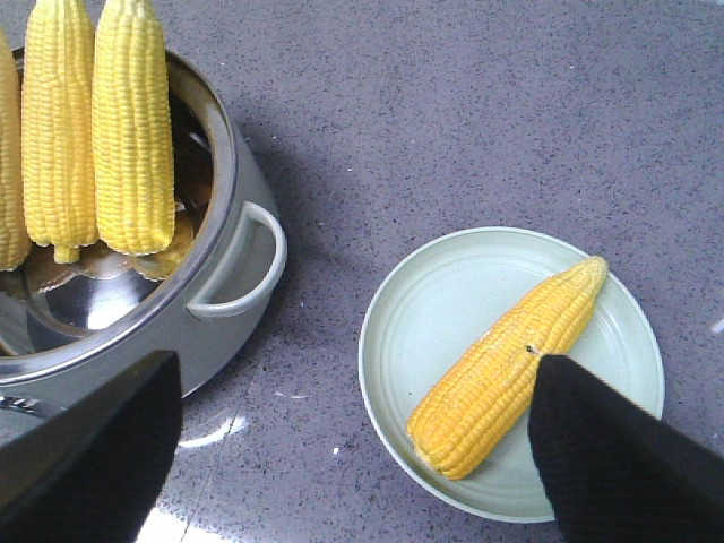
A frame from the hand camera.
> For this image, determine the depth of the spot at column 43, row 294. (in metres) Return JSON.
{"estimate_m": 0.412}
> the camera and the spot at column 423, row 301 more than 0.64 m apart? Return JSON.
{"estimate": false}
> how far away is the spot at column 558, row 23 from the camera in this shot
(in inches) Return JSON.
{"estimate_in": 21.2}
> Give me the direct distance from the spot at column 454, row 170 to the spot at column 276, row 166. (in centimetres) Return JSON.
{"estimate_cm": 15.3}
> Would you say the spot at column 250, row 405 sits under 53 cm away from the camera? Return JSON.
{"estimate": true}
